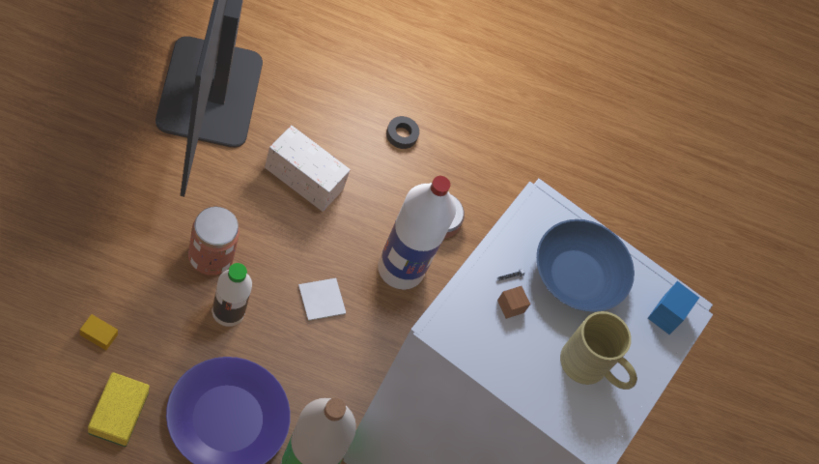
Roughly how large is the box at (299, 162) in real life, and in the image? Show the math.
Physical span ≈ 14.8 cm
Edges: (273, 143), (339, 192)
Span in the image = √((339 − 273)² + (192 − 143)²) = 82 px
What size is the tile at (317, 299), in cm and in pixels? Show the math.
Physical span ≈ 6.7 cm
Edges: (303, 303), (340, 295)
Span in the image = √((340 − 303)² + (303 − 295)²) = 38 px
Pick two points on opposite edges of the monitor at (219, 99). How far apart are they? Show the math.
Physical span ≈ 16.8 cm
Edges: (164, 88), (252, 107)
Span in the image = √((252 − 164)² + (107 − 88)²) = 90 px
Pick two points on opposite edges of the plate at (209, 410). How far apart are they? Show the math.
Physical span ≈ 20.0 cm
Edges: (167, 410), (289, 410)
Span in the image = 289 − 167 = 122 px
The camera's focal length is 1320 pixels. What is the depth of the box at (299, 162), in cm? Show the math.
Distance from the camera = focal length × physical span / span in the image = 1320 × 14.8 / 82 = 238.2 cm
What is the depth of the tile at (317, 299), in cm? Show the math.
Distance from the camera = focal length × physical span / span in the image = 1320 × 6.7 / 38 = 232.7 cm
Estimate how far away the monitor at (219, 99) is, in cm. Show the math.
Distance from the camera = focal length × physical span / span in the image = 1320 × 16.8 / 90 = 246.4 cm
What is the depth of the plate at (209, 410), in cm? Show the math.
Distance from the camera = focal length × physical span / span in the image = 1320 × 20.0 / 122 = 216.4 cm
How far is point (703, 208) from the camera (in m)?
2.605
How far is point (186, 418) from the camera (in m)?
2.174
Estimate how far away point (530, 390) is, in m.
1.737
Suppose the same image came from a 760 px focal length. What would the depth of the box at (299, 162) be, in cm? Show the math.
Distance from the camera = focal length × physical span / span in the image = 760 × 14.8 / 82 = 137.2 cm
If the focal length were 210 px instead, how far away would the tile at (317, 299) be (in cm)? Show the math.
Distance from the camera = focal length × physical span / span in the image = 210 × 6.7 / 38 = 37.0 cm
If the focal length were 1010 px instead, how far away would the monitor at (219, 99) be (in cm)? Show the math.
Distance from the camera = focal length × physical span / span in the image = 1010 × 16.8 / 90 = 188.5 cm
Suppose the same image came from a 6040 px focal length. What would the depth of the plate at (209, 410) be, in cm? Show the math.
Distance from the camera = focal length × physical span / span in the image = 6040 × 20.0 / 122 = 990.2 cm
